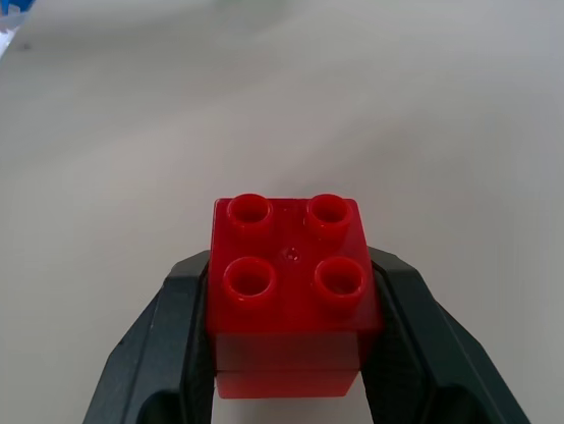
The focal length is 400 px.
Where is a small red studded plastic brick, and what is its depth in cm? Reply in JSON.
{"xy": [293, 295], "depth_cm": 7.2}
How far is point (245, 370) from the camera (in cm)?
7.8
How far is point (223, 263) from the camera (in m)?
0.076
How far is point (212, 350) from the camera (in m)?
0.072
